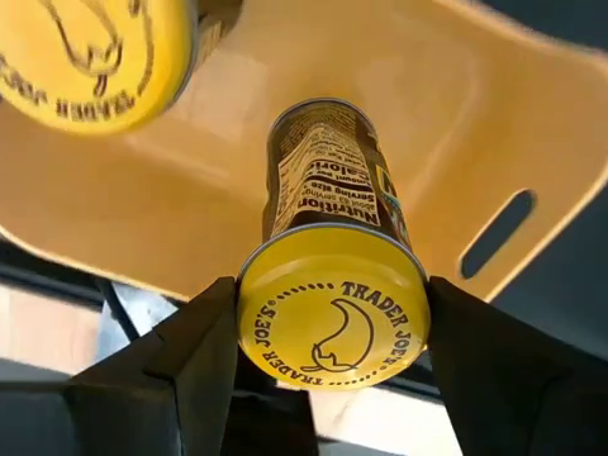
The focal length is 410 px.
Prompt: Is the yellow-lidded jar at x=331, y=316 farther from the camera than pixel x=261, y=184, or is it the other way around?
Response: Pixel x=261, y=184 is more distant.

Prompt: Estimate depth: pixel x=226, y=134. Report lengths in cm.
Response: Looks like 20.6 cm.

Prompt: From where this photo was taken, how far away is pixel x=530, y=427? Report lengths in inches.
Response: Pixel x=530, y=427 sits about 2.5 in away.

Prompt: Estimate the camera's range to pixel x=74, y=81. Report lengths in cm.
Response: Somewhere near 8.5 cm.

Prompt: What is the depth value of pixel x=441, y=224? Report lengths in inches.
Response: Looks like 8.2 in.

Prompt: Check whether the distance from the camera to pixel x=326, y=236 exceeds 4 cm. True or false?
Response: True

